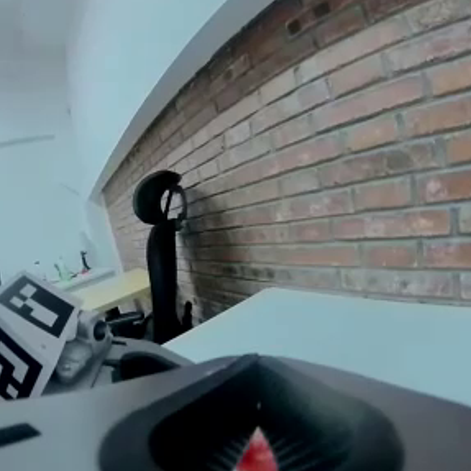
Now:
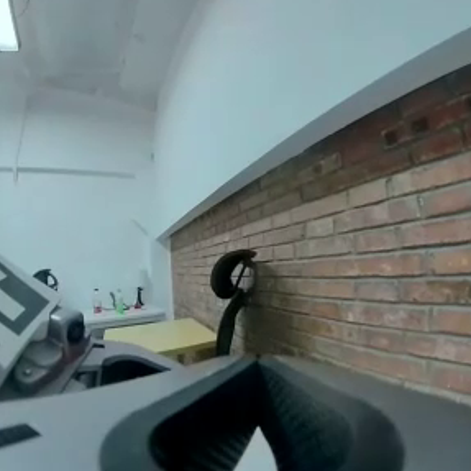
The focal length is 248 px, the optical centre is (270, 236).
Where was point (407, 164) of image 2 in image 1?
[312, 50]
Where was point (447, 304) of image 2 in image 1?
[368, 180]
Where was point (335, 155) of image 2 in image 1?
[243, 56]
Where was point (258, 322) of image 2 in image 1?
[198, 249]
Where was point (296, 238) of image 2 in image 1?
[217, 152]
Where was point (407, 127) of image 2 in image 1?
[309, 13]
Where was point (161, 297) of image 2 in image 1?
[107, 257]
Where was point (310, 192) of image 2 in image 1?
[224, 101]
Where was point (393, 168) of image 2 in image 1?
[299, 56]
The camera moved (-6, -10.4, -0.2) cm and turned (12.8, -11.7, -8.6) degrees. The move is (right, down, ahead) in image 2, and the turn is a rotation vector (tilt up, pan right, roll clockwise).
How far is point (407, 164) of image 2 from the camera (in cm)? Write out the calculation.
Match in image 1: (312, 50)
Lens distortion: too large to triangulate
Depth ≈ 47.4 cm
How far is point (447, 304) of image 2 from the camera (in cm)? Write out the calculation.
Match in image 1: (368, 180)
Lens distortion: too large to triangulate
Depth ≈ 40.4 cm
